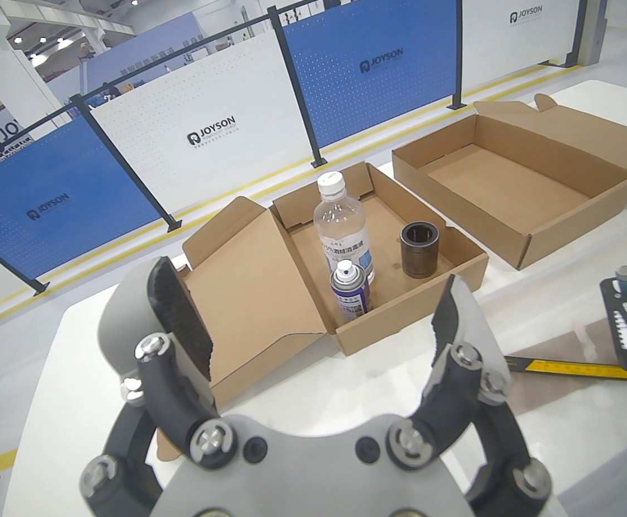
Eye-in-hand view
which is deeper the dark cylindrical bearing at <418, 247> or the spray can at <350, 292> The dark cylindrical bearing lies farther out.
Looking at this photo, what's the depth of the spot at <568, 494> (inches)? It's 8.0 inches away.
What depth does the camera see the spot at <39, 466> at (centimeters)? Maybe 34.6 centimeters.
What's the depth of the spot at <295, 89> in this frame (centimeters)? 209.7 centimeters, roughly.
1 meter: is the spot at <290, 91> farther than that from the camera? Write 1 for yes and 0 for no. 1
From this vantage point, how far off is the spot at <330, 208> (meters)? 0.319 meters from the camera.
